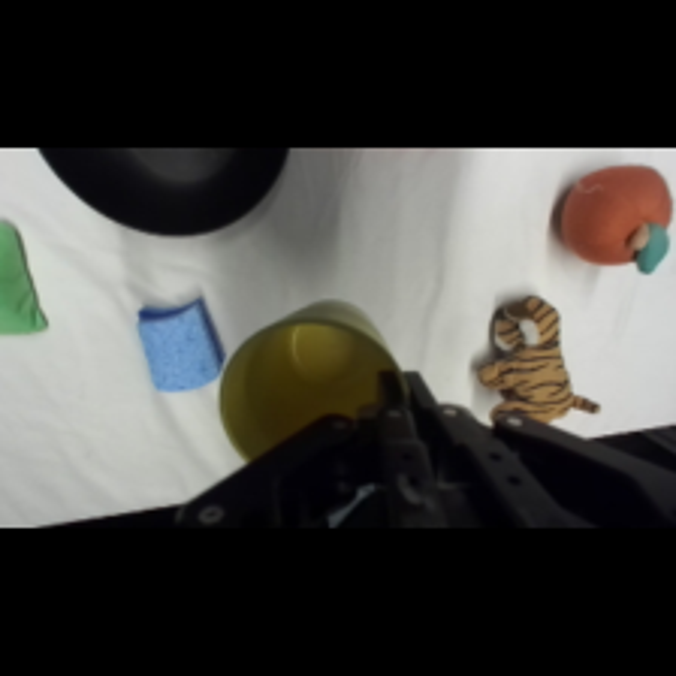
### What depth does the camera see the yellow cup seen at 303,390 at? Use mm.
Approximately 204 mm

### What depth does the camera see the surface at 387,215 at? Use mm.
Approximately 353 mm

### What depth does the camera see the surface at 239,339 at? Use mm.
Approximately 371 mm

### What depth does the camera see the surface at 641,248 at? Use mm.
Approximately 321 mm

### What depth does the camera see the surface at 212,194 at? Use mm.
Approximately 307 mm

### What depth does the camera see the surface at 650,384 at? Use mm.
Approximately 495 mm

